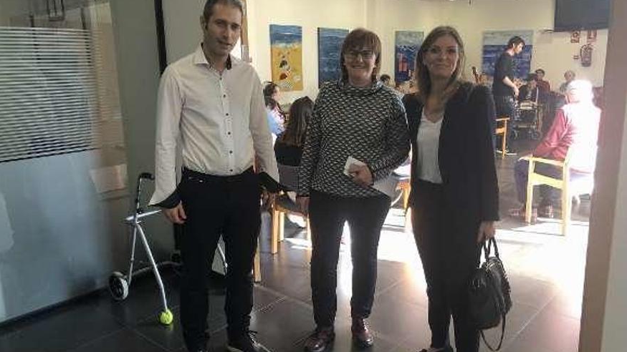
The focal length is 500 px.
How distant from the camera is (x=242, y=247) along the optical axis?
2105mm

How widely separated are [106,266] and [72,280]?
202mm

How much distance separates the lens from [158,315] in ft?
8.79

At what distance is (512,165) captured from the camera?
6.60 m

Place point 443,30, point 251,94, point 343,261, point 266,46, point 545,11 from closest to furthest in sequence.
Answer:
point 443,30
point 251,94
point 343,261
point 266,46
point 545,11

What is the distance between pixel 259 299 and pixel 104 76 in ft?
5.04

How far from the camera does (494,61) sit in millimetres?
10509

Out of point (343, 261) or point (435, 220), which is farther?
point (343, 261)

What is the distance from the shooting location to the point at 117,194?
2.95 m

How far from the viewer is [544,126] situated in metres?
9.09

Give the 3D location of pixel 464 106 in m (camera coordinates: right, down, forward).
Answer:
(0.52, -0.24, 1.70)

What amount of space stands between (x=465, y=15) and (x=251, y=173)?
9956 mm

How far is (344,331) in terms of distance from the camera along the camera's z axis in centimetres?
247

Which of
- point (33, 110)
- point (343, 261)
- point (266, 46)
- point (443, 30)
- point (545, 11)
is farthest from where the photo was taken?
point (545, 11)

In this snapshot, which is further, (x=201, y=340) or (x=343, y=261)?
(x=343, y=261)

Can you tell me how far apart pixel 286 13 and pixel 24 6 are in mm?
5484

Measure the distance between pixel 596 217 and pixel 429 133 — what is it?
0.69 meters

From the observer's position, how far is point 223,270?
296cm

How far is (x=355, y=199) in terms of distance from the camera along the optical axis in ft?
6.80

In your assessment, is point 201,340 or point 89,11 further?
point 89,11

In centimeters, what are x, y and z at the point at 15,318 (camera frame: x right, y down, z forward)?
(-158, 76, 263)

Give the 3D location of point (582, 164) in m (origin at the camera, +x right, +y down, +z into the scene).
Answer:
(2.02, -0.09, 3.74)

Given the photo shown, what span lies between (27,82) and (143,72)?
2.17ft
